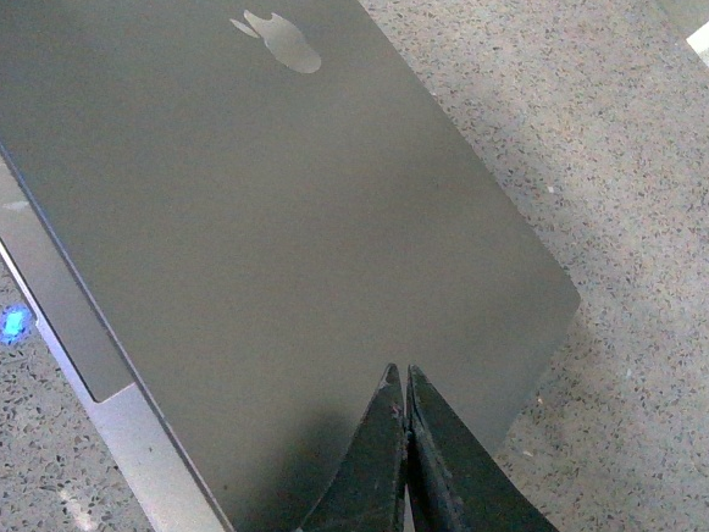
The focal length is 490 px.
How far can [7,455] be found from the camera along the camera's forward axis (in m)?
0.18

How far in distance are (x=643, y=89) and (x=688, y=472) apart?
9.15 inches

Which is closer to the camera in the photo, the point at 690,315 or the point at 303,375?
the point at 303,375

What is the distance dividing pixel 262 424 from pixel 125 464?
4.07 inches

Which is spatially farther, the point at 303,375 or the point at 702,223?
the point at 702,223

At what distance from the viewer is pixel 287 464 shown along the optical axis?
103 millimetres

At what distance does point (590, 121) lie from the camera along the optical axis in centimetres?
29.7

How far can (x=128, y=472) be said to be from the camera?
6.89 inches

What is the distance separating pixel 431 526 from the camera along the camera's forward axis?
0.08m

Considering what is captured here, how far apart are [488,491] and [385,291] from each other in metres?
0.09

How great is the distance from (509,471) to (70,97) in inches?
8.74

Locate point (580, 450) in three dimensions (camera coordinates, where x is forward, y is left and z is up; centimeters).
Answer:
(23.2, -10.8, -8.9)

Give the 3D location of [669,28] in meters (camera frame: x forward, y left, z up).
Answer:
(0.342, -0.222, 0.167)

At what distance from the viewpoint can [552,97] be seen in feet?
0.97

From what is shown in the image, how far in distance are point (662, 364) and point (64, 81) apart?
29.1cm

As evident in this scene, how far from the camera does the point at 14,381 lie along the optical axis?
0.19 m

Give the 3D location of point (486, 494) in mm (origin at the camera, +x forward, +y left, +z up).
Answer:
(65, -18, -31)

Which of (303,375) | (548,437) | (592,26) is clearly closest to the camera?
(303,375)

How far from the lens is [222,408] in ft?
0.33

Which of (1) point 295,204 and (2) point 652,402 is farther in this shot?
(2) point 652,402

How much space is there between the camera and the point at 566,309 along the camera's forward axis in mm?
238

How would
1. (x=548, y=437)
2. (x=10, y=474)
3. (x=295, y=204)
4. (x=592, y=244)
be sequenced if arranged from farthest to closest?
(x=592, y=244), (x=548, y=437), (x=10, y=474), (x=295, y=204)

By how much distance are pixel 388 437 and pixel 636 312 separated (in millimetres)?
238
